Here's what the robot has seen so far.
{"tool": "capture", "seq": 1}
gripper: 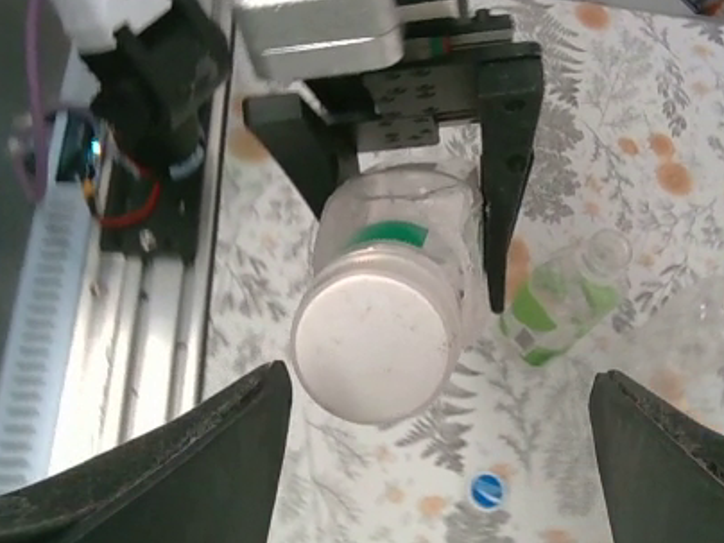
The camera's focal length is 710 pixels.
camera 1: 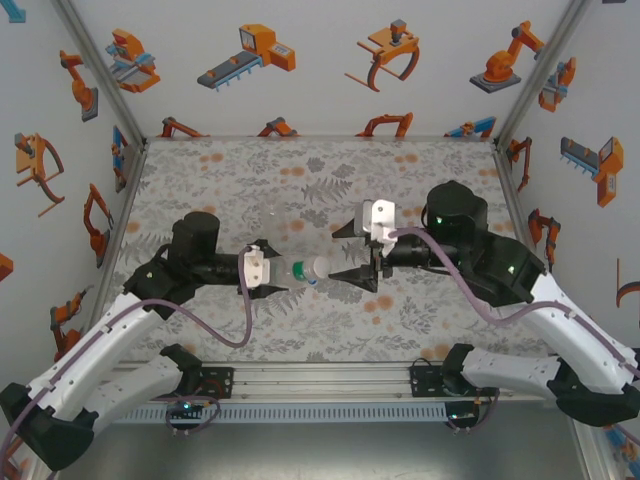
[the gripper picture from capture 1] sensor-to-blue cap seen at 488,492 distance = 52 cm
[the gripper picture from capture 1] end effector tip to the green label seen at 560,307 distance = 34 cm
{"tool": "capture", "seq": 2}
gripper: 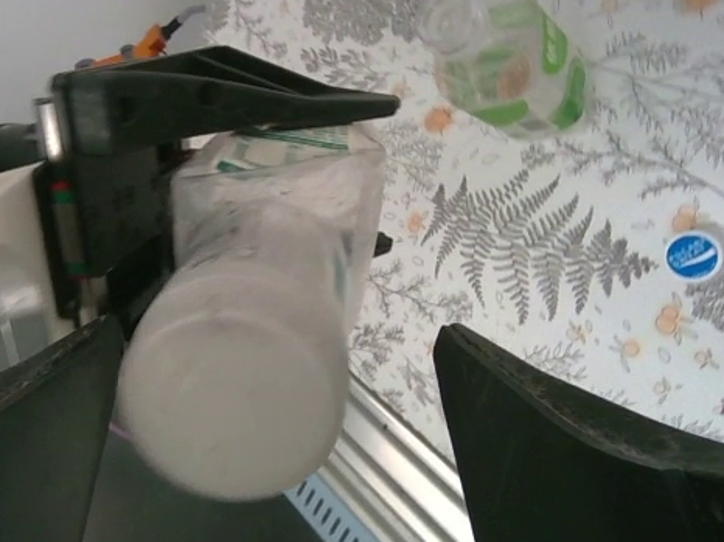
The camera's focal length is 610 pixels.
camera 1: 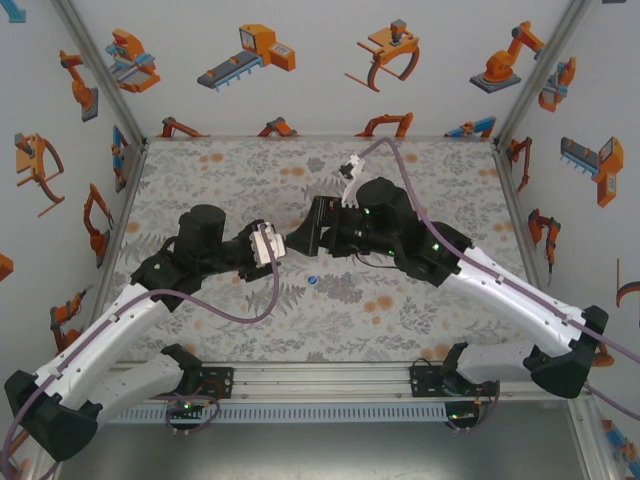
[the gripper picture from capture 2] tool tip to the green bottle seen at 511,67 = 23 cm
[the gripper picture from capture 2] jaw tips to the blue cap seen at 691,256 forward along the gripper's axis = 14 cm
